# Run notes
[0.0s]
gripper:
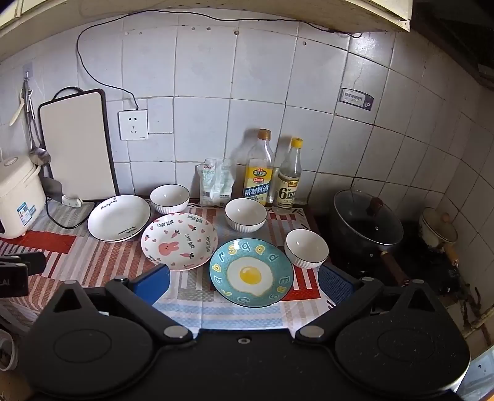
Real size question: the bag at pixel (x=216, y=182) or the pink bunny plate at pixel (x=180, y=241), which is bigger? the pink bunny plate
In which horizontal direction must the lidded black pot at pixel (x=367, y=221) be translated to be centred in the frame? left
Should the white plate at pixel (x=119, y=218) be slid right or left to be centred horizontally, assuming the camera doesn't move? right
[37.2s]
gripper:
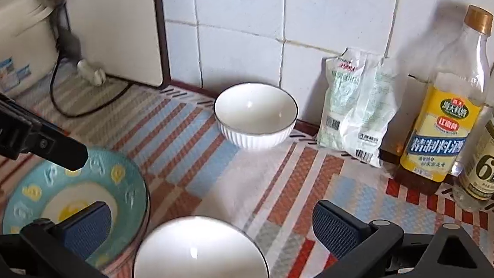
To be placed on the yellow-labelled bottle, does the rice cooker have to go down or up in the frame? down
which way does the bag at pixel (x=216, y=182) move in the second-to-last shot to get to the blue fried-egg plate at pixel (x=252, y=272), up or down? down
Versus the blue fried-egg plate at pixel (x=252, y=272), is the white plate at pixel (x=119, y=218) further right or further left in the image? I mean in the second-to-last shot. left
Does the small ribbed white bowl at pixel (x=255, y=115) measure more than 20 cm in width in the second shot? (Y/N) N
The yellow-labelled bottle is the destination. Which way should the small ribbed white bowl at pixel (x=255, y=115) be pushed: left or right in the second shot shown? right
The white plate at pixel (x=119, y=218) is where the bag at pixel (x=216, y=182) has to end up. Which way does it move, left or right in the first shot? left
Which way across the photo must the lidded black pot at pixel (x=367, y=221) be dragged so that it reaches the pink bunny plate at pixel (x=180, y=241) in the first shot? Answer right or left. left
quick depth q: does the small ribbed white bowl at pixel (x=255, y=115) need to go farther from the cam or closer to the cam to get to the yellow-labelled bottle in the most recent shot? closer
